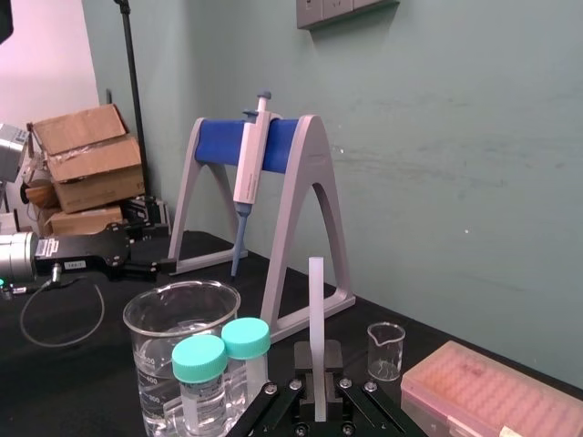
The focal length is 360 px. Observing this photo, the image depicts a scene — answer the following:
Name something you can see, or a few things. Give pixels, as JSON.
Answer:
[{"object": "rod", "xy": [317, 304]}]

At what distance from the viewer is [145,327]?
1.007 ft

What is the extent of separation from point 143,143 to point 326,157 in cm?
91.8

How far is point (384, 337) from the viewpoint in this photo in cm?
39.2

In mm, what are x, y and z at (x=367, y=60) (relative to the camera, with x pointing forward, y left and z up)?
(767, -156, 353)

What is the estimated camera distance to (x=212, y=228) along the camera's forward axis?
4.907ft

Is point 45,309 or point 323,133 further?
point 45,309

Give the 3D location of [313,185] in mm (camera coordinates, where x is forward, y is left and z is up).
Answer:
(449, -23, 49)

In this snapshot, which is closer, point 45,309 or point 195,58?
point 45,309

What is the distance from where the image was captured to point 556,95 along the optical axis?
0.537m

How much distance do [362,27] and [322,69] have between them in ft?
0.444

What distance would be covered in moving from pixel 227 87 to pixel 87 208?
998 mm

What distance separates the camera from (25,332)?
429mm

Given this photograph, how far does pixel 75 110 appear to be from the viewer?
7.363ft

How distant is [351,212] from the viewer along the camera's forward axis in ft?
2.907

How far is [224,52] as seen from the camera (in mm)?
1151

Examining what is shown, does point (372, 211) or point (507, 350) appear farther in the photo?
point (372, 211)

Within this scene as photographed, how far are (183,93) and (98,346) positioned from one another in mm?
1201
